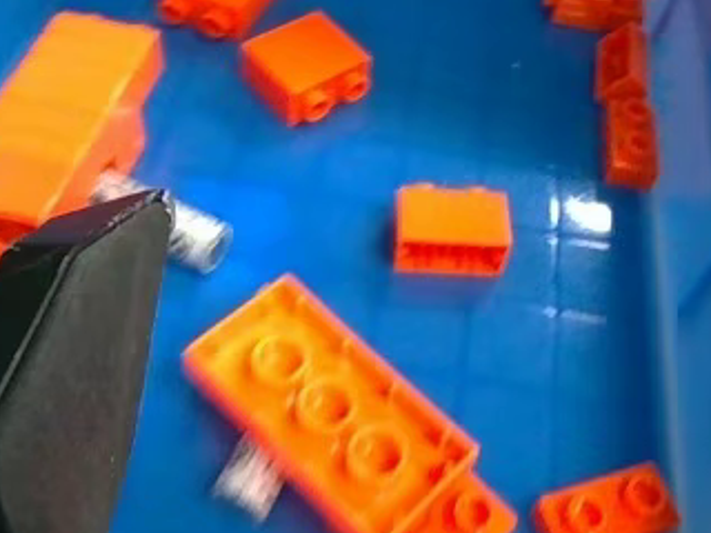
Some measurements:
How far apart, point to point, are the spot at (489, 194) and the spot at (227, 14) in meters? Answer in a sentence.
My estimate is 0.104 m.
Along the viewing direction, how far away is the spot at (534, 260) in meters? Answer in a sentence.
That's 0.240 m.
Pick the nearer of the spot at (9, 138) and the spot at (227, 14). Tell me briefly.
The spot at (9, 138), it seems.
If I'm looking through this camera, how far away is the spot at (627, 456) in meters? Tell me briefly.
0.208 m from the camera.
